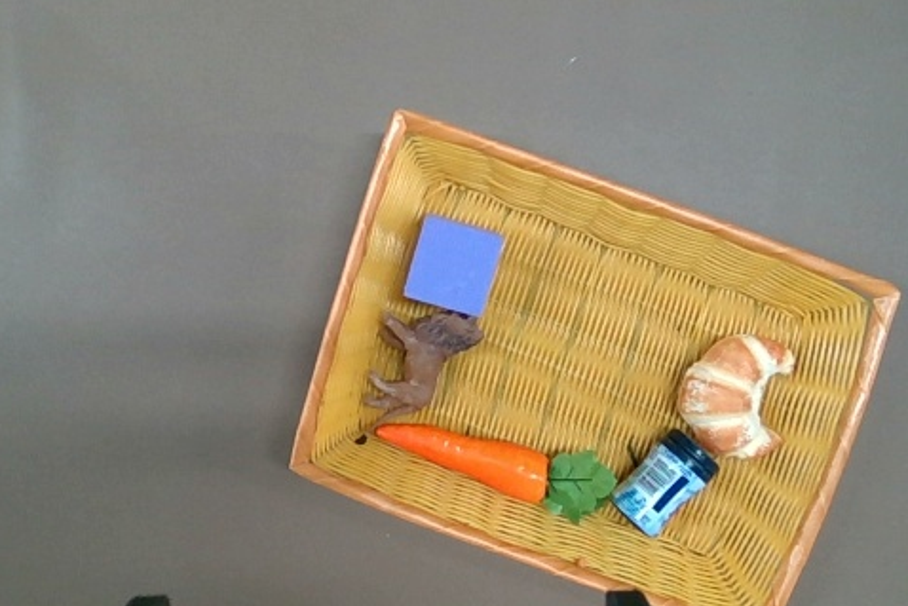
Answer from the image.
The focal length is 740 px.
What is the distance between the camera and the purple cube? 0.524 metres.
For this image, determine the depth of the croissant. 0.546 metres.
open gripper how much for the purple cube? 0.057 metres.
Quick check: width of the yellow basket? 0.388 metres.
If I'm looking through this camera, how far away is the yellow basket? 0.582 metres.
